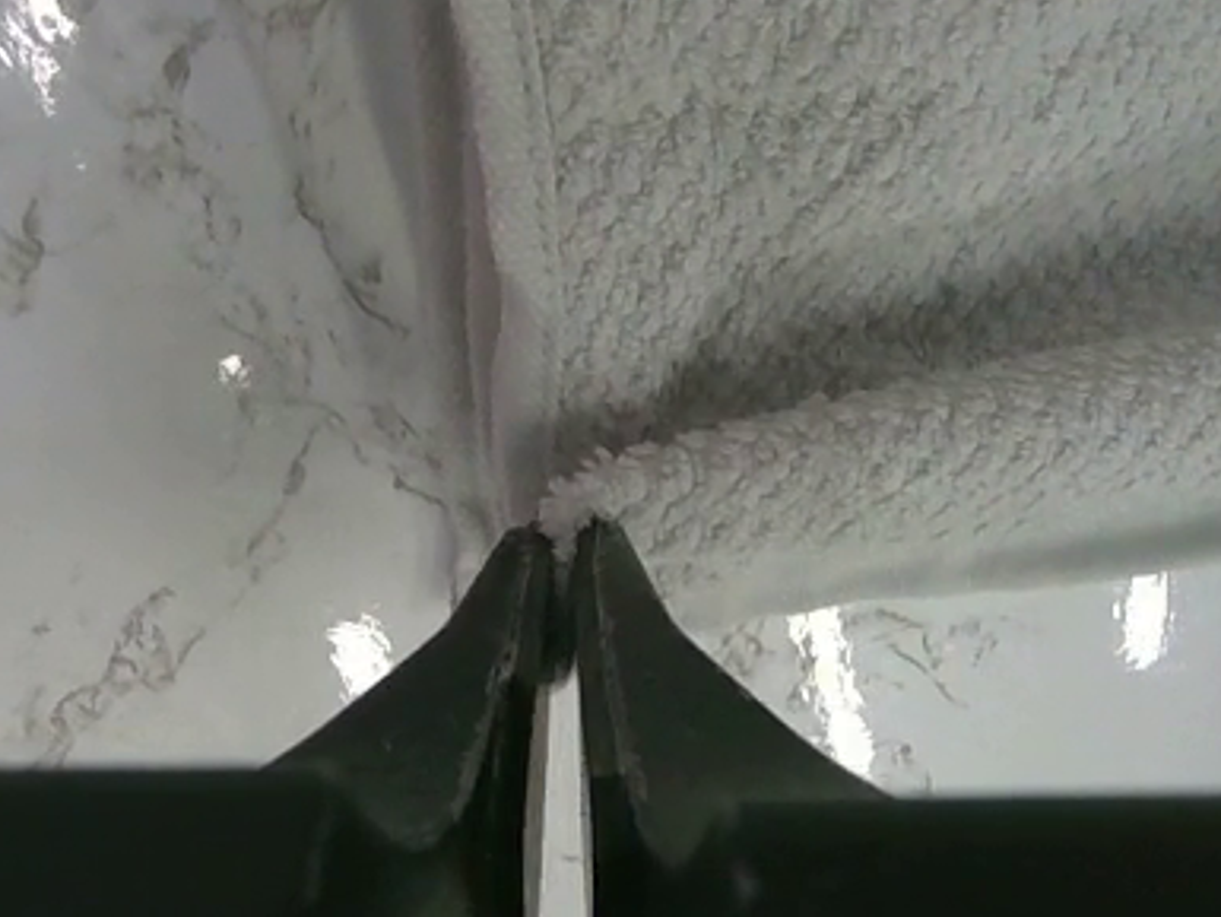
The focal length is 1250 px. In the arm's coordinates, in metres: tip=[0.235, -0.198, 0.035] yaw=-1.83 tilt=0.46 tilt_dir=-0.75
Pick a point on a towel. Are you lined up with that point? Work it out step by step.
Towel: at (994, 141)
Going straight down, the gripper lands at: (559, 556)
Offset right in the image: about 0.061 m
Offset up in the image: about 0.042 m
Image right, in the arm's axes = (cos(yaw), sin(yaw)) = (cos(-1.83), sin(-1.83)) = (-0.256, -0.967)
Image up, in the arm's axes = (-sin(yaw), cos(yaw)) = (0.967, -0.256)
Move = offset right * image right + offset up * image up = 0.061 * (-0.256, -0.967) + 0.042 * (0.967, -0.256) = (0.025, -0.070) m
Target = tip + move = (0.235, -0.198) + (0.025, -0.070) = (0.260, -0.268) m
Length of the move = sqrt(0.025^2 + (-0.070)^2) = 0.074 m
Lined up (within 0.02 m)? 0.074 >= 0.02, so no
